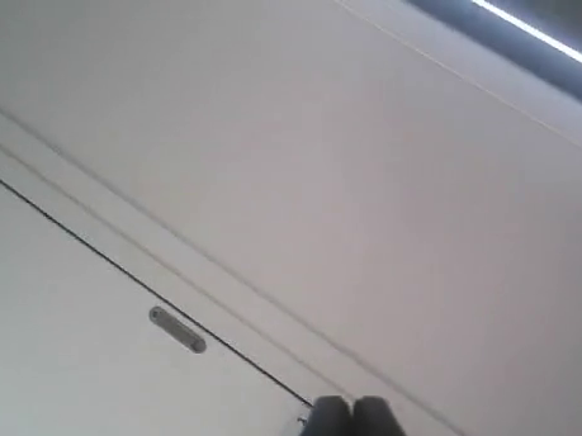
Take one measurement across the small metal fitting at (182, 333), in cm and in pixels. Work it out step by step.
Actual span: about 12.4 cm
Endpoints: (150, 309), (205, 350)
Span in the image = sqrt((205 - 150)^2 + (350 - 309)^2) = 69 px
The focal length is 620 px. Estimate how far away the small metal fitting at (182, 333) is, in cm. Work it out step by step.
Distance = focal length * actual span / span in the image = 620 * 12.4 / 69 = 111.4 cm
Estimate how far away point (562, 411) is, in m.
1.126
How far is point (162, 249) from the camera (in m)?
1.173
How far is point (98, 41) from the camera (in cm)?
123.2
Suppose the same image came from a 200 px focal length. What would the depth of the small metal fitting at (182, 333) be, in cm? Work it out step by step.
Distance = focal length * actual span / span in the image = 200 * 12.4 / 69 = 35.9 cm
